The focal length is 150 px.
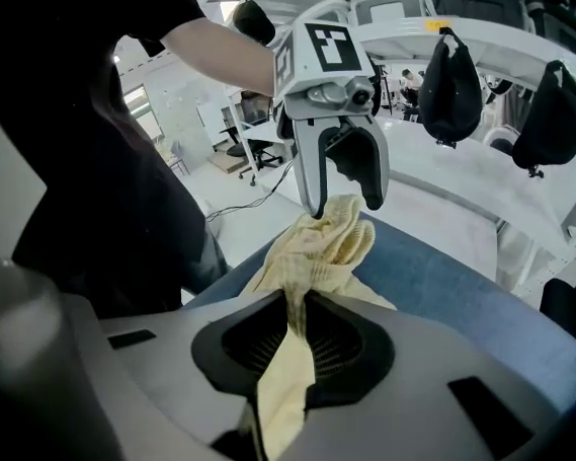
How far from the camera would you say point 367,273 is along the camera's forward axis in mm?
185

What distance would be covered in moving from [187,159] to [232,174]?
1.811m

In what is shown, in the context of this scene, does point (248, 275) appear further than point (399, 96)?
No

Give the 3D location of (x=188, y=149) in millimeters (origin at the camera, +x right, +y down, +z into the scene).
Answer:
(-2302, -1798, 2900)

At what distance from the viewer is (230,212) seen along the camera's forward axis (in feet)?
5.120

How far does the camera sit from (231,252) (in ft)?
3.948

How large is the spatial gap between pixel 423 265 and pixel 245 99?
7.555 ft

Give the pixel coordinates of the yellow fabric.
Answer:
(326, 250)

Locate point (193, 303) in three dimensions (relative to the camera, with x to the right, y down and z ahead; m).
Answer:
(-0.146, 0.115, 0.211)

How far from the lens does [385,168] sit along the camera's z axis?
14.4 cm

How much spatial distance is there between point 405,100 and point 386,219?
3803 mm

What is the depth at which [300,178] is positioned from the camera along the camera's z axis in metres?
0.141

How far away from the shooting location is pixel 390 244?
0.200 metres

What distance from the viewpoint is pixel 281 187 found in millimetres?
1381

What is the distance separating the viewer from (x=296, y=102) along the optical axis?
0.117 metres

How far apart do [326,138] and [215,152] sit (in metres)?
4.126

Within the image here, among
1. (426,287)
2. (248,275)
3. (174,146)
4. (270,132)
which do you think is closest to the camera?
(426,287)

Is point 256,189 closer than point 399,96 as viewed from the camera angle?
Yes
